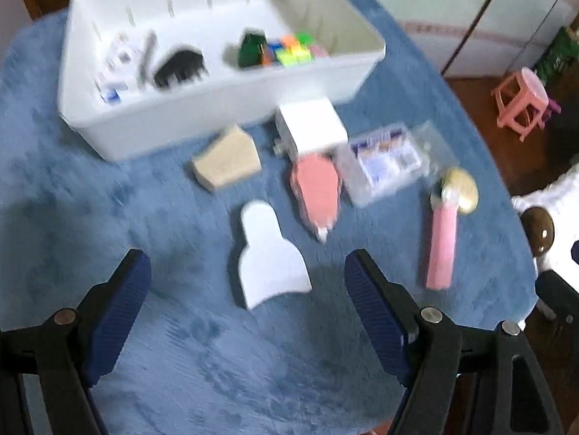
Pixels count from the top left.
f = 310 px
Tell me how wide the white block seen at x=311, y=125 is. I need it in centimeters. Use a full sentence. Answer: The physical width of the white block seen at x=311, y=125 comes out to 6.2 cm.
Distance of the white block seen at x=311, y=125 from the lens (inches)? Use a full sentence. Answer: Relative to the camera, the white block seen at x=311, y=125 sits at a depth of 11.0 in.
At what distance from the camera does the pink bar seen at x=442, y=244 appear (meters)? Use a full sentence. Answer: In camera coordinates, the pink bar seen at x=442, y=244 has a depth of 0.239 m.
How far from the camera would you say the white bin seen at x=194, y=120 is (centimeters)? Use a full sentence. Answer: The camera is separated from the white bin seen at x=194, y=120 by 26.2 cm.
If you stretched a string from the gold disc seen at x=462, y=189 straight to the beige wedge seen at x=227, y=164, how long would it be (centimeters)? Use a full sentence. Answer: The estimated distance from the beige wedge seen at x=227, y=164 to the gold disc seen at x=462, y=189 is 24.9 cm.
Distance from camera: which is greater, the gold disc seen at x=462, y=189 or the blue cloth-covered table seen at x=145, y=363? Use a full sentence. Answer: Seen from the camera, of the gold disc seen at x=462, y=189 and the blue cloth-covered table seen at x=145, y=363 the further one is the gold disc.
